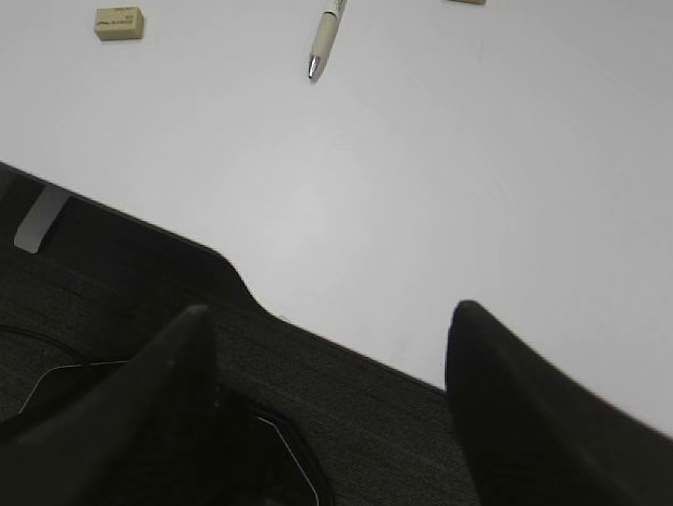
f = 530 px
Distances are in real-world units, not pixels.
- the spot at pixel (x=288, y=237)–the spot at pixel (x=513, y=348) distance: 10.0 inches
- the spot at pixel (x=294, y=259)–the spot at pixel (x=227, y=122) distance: 4.4 inches
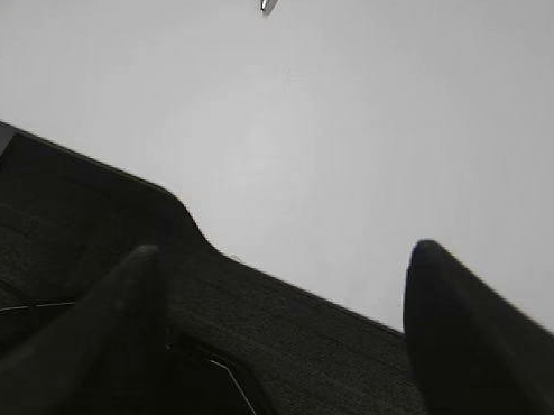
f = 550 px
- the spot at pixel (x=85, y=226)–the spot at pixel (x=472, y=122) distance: 34.0 inches
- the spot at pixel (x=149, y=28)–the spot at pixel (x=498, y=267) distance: 10.8 inches
